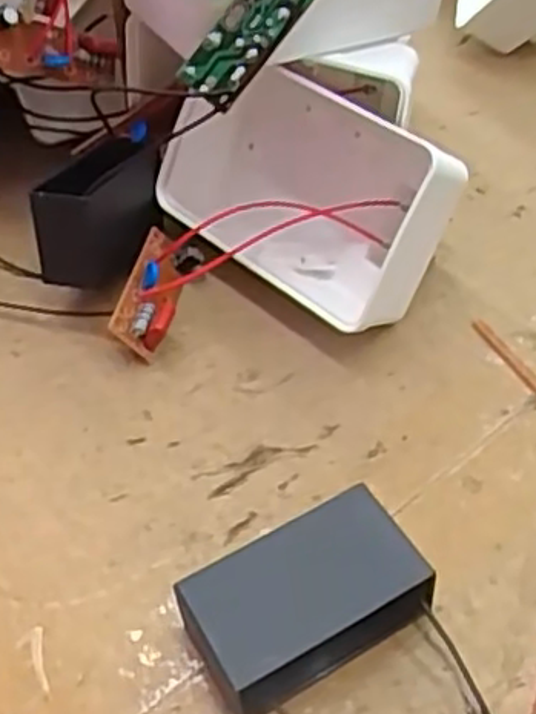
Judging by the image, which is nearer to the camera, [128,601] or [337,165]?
[128,601]

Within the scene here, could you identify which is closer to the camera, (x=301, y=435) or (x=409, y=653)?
(x=409, y=653)

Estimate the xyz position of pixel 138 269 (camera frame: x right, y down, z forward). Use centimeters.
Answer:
(-3.8, -2.6, 27.7)

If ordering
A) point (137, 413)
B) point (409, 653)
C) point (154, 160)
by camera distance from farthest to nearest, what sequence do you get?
1. point (154, 160)
2. point (137, 413)
3. point (409, 653)

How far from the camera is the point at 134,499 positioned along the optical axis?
0.781 feet

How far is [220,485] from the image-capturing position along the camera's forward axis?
23.9 cm

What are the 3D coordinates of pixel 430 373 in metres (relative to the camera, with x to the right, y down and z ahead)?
(0.046, 0.005, 0.259)

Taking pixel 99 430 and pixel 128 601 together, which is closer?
pixel 128 601

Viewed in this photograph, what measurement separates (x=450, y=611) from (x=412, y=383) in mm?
68

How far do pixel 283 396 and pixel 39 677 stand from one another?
0.304ft

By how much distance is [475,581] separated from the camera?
0.707 ft

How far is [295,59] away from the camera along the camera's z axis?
0.869 ft

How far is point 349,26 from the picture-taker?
27.1 centimetres

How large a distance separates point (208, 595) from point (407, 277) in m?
0.10

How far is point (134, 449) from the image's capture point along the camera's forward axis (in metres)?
0.25

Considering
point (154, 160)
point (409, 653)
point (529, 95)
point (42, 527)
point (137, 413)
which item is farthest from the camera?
point (529, 95)

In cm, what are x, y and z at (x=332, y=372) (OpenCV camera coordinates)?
(1.8, 0.4, 26.0)

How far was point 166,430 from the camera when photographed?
0.827ft

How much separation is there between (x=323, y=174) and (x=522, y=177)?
75 mm

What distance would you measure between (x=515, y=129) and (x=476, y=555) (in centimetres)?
17.8

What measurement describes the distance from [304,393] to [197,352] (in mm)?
36

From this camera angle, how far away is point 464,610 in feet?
0.69

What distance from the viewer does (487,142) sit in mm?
330
